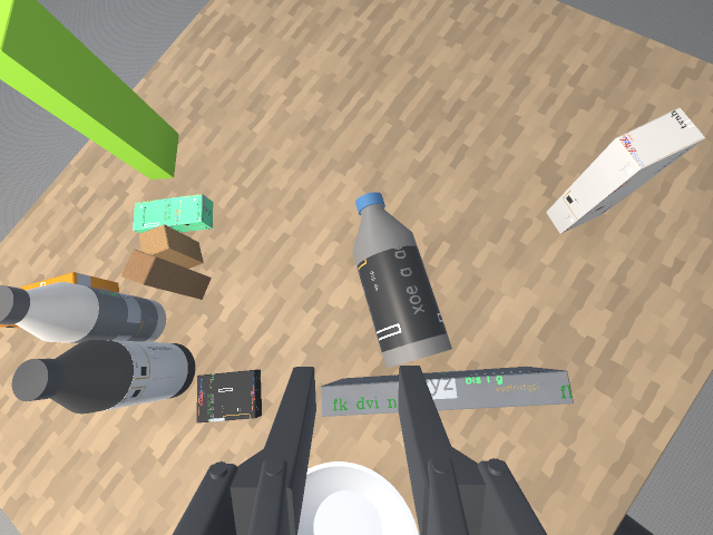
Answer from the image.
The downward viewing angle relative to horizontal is 75°.
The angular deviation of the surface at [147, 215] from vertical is 90°.
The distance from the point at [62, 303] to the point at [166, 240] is 107 mm.
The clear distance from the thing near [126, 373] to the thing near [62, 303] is 11 mm.
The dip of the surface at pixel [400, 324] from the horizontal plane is 13°.
